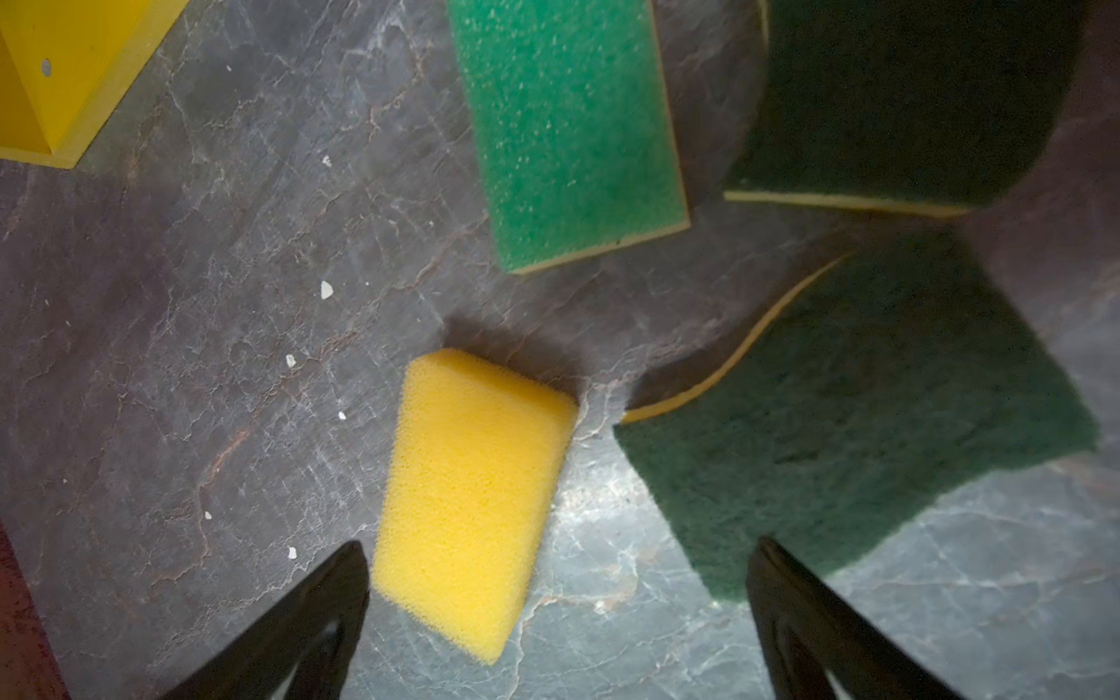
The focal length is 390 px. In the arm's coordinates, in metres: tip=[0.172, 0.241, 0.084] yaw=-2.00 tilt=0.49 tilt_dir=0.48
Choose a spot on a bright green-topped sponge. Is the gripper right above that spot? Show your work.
Bright green-topped sponge: pixel (576, 127)
Going straight down, the gripper lands at: (617, 440)
Offset right in the image ≈ -0.013 m
Offset up in the image ≈ 0.108 m
Image right, in the arm's axes = (cos(yaw), sin(yaw)) = (cos(-2.00), sin(-2.00)) = (-0.416, -0.909)
Image up, in the arm's axes = (-sin(yaw), cos(yaw)) = (0.909, -0.416)
Move = offset right × image right + offset up × image up = -0.013 × (-0.416, -0.909) + 0.108 × (0.909, -0.416) = (0.104, -0.033) m
Target = tip + move = (0.172, 0.241) + (0.104, -0.033) = (0.276, 0.208) m
Length of the move = √(0.104² + (-0.033)²) = 0.109 m
Lined up (within 0.02 m)? 0.109 ≥ 0.02, so no
